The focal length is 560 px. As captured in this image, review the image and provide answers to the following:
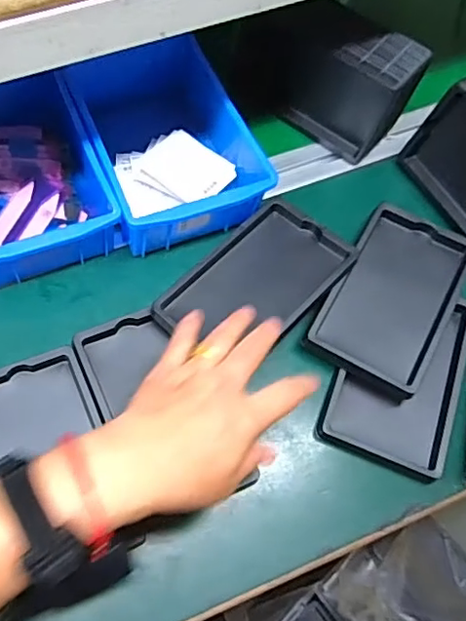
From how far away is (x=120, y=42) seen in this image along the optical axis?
355 millimetres

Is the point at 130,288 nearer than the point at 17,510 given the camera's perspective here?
No

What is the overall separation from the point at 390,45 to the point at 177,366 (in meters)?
0.351

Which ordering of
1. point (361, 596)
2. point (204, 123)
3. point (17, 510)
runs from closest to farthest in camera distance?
1. point (17, 510)
2. point (204, 123)
3. point (361, 596)

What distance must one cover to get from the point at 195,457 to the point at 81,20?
26.6 centimetres

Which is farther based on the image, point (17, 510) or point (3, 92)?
point (3, 92)

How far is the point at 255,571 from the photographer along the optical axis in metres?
0.406

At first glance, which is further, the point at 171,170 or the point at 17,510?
the point at 171,170

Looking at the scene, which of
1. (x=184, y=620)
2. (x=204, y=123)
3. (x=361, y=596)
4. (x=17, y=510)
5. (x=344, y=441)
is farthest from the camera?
(x=361, y=596)

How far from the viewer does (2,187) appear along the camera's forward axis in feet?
1.573

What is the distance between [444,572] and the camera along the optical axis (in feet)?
2.515

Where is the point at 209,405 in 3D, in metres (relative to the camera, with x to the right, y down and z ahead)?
(-0.016, 0.055, 0.329)

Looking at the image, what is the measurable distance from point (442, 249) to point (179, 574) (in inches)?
13.94

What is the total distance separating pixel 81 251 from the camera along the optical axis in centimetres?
46.2

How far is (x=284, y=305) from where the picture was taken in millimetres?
476

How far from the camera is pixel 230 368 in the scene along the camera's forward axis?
35.2 cm

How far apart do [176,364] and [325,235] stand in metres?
0.208

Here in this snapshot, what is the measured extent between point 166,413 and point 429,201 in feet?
1.248

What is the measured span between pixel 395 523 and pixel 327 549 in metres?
0.058

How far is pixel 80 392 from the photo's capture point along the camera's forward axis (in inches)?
16.99

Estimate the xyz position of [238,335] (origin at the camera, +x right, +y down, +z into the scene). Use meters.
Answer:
(0.000, 0.018, 0.383)

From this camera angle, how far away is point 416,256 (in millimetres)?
534

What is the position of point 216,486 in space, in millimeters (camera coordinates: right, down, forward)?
(-11, 100, 321)
